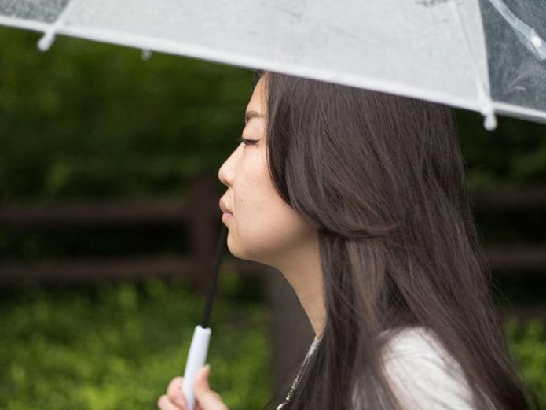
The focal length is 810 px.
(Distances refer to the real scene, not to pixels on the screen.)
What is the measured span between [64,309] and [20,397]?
5.87 feet

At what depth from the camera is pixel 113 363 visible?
441 centimetres

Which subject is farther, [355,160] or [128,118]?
[128,118]

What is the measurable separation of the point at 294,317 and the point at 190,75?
3984 millimetres

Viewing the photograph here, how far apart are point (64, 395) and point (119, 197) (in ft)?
9.23

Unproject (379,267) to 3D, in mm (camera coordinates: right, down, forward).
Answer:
(206, 122, 1563)

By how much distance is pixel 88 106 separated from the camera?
6.71 meters

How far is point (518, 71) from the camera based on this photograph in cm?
151

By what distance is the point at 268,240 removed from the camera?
1659mm

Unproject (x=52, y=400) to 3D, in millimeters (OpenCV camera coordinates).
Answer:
(-1067, 942, 3910)

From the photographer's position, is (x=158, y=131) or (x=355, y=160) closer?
(x=355, y=160)

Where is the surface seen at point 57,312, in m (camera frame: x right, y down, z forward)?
(-1.50, 0.75, 5.65)

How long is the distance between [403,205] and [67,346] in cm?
389

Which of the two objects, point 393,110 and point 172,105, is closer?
point 393,110

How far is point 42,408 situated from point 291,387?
2340 millimetres

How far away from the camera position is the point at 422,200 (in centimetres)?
164

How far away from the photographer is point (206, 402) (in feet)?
6.05

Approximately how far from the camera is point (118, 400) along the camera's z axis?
12.4ft

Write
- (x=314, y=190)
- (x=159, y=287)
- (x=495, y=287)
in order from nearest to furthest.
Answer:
(x=314, y=190) < (x=495, y=287) < (x=159, y=287)

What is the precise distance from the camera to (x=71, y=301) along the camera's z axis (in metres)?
6.09

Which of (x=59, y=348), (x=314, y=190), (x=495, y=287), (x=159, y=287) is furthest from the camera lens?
(x=159, y=287)

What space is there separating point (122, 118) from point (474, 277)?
5.34 metres

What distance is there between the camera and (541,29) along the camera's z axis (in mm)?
1665
